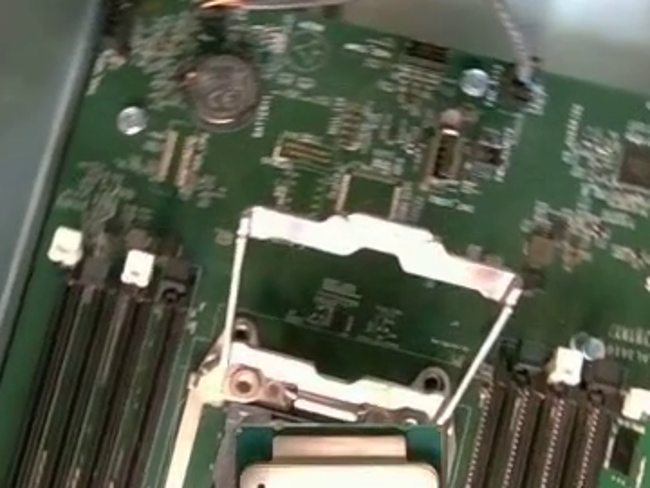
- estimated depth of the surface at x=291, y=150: 20.7 cm
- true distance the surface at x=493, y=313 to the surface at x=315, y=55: 9.1 cm
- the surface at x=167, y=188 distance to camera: 20.5 cm
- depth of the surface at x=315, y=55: 20.9 cm
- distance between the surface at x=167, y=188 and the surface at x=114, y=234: 2.0 cm
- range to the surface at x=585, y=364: 19.1 cm
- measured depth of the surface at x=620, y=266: 20.7 cm
